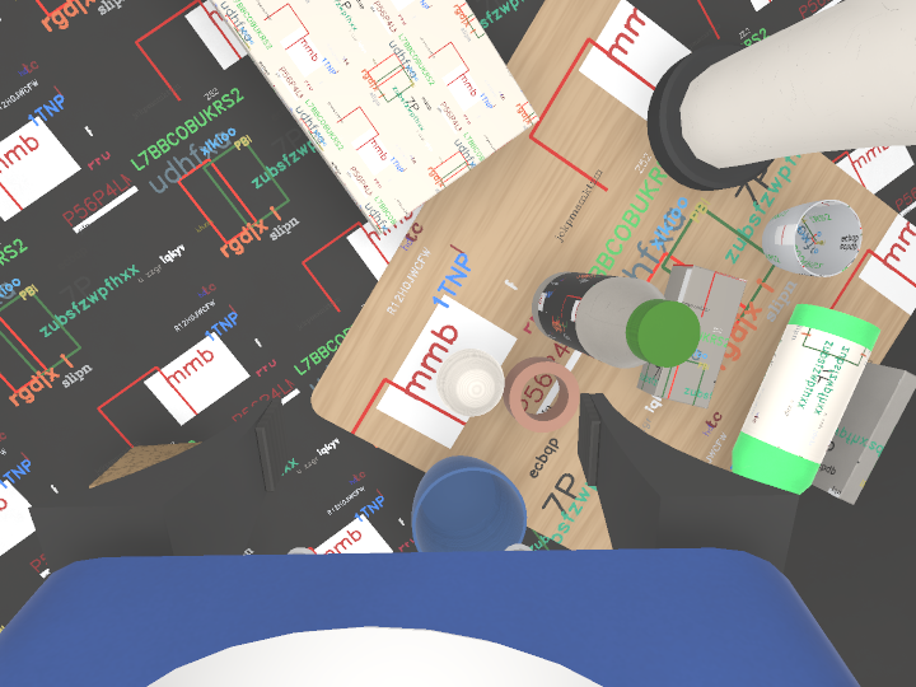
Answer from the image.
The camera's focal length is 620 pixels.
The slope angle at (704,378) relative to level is 0°.
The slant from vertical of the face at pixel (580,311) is 1°.
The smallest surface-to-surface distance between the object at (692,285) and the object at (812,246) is 3.0 centimeters.
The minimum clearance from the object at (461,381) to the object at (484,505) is 2.6 centimeters.
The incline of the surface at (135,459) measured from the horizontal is 90°.
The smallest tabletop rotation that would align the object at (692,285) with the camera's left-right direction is 75°.
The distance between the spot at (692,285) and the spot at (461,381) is 16.3 centimeters.
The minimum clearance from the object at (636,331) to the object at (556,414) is 1.3 centimeters.
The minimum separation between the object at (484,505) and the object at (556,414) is 3.2 centimeters.
